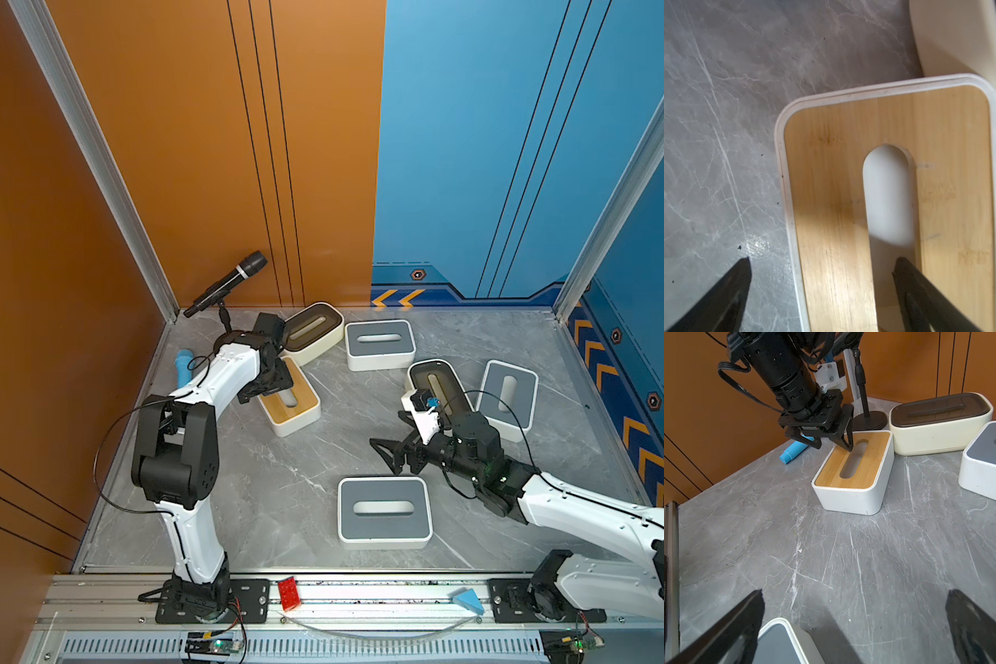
Measured from the fingertips, the bamboo-lidded tissue box near (854, 466) is 30 cm away.
